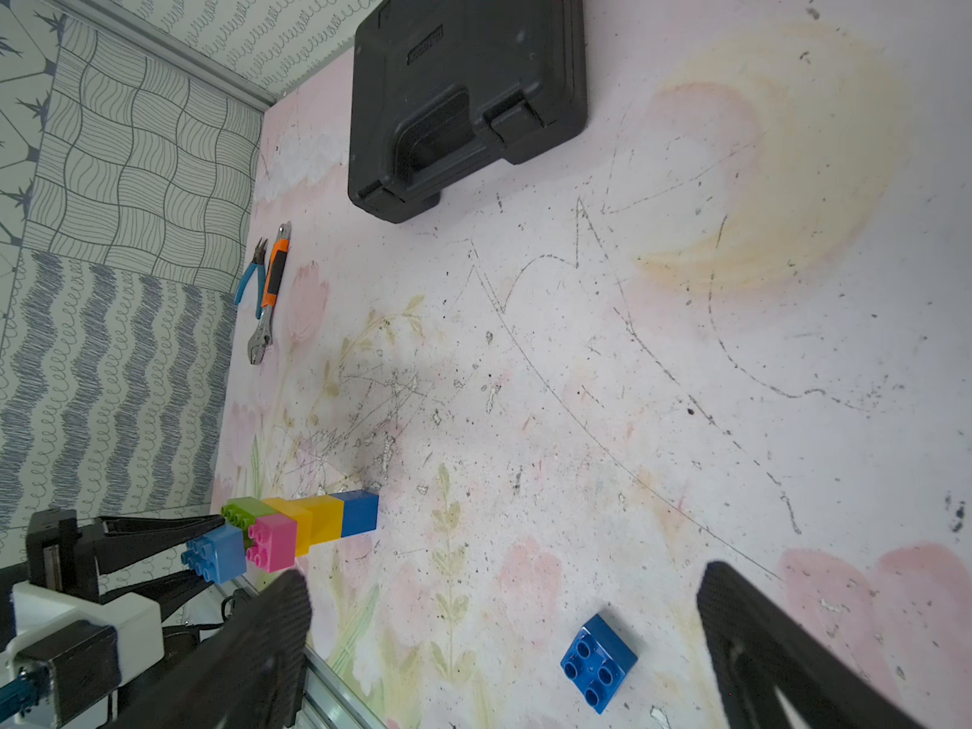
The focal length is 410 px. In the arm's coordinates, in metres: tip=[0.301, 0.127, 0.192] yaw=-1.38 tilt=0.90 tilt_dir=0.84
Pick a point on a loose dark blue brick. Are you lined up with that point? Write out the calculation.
Loose dark blue brick: at (598, 663)
Going straight down, the gripper lands at: (690, 507)
Offset right in the picture ≈ -0.055 m
Offset up in the picture ≈ -0.085 m
Picture right, in the arm's axes = (cos(yaw), sin(yaw)) = (cos(-1.38), sin(-1.38)) = (0.190, -0.982)
Picture up, in the arm's axes = (-sin(yaw), cos(yaw)) = (0.982, 0.190)
Move = offset right × picture right + offset up × picture up = -0.055 × (0.190, -0.982) + (-0.085) × (0.982, 0.190) = (-0.094, 0.038) m
New position = tip + move = (0.301, 0.127) + (-0.094, 0.038) = (0.207, 0.165) m
Distance to move = √((-0.094)² + 0.038²) = 0.101 m
Lined up (within 0.02 m)? 0.101 ≥ 0.02, so no
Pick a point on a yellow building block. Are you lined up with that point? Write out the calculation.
Yellow building block: at (306, 527)
Going straight down, the gripper lands at: (690, 507)
Offset right in the picture ≈ -0.280 m
Offset up in the picture ≈ -0.031 m
Picture right, in the arm's axes = (cos(yaw), sin(yaw)) = (cos(-1.38), sin(-1.38)) = (0.190, -0.982)
Picture up, in the arm's axes = (-sin(yaw), cos(yaw)) = (0.982, 0.190)
Move = offset right × picture right + offset up × picture up = -0.280 × (0.190, -0.982) + (-0.031) × (0.982, 0.190) = (-0.084, 0.269) m
New position = tip + move = (0.301, 0.127) + (-0.084, 0.269) = (0.217, 0.396) m
Distance to move = √((-0.084)² + 0.269²) = 0.282 m
Lined up (within 0.02 m)? 0.282 ≥ 0.02, so no
